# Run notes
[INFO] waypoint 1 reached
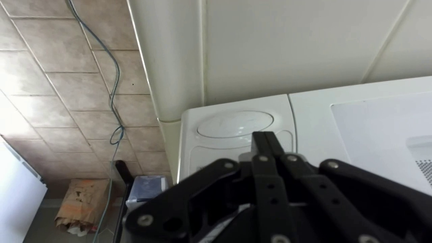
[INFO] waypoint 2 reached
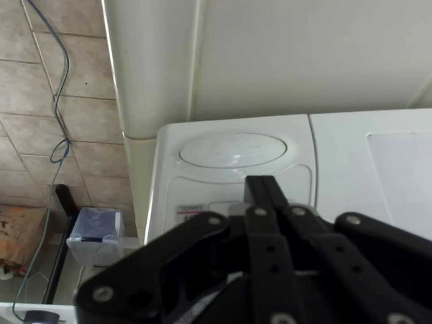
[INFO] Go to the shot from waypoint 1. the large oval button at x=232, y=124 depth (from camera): 0.2 meters
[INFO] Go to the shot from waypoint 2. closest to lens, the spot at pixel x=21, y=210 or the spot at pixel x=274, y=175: the spot at pixel x=274, y=175
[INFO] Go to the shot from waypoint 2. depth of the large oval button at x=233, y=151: 0.2 meters
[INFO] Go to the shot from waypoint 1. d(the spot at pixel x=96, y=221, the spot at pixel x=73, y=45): 1.5 meters
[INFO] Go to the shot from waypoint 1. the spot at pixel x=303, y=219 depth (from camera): 0.1 meters
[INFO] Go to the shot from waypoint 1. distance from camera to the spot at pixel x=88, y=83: 1.4 meters
